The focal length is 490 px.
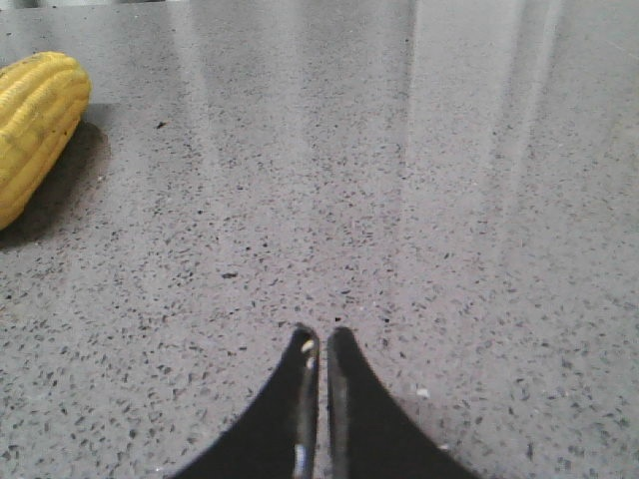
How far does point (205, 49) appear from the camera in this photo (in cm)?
44.2

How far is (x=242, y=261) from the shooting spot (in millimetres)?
207

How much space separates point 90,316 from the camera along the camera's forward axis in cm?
18.4

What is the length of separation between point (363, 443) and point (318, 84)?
1.079 feet

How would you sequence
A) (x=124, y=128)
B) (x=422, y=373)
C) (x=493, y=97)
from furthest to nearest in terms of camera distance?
(x=493, y=97)
(x=124, y=128)
(x=422, y=373)

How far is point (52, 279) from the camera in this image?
0.659 feet

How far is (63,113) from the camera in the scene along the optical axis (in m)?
0.269

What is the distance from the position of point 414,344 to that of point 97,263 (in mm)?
135

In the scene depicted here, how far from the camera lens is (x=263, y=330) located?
176mm

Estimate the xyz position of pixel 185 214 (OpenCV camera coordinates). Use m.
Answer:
(-0.066, -0.007, 0.235)

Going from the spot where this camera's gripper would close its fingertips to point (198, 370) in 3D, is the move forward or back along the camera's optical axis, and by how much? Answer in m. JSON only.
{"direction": "forward", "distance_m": 0.046}

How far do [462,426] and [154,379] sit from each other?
0.098 m

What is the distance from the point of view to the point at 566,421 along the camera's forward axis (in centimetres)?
14.5

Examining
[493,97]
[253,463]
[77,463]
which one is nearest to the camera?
[253,463]

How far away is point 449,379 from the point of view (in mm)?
158

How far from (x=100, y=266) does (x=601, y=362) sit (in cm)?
19.2

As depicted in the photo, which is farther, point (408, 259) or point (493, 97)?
point (493, 97)

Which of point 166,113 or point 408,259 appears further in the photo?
point 166,113

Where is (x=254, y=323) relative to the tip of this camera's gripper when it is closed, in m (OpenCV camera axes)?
(-0.026, 0.003, 0.061)

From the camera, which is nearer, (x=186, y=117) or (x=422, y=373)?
(x=422, y=373)

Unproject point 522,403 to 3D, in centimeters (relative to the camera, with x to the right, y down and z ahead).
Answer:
(6.1, 5.3, 15.0)

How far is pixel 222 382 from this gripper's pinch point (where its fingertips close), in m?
0.056

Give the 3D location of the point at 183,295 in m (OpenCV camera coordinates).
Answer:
(-0.055, 0.026, 0.191)

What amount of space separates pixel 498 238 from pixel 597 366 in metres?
0.069

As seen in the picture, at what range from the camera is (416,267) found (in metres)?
0.200

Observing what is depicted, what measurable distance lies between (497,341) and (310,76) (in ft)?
0.896

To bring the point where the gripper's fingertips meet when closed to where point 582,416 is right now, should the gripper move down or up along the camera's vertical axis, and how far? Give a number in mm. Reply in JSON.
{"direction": "down", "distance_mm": 24}
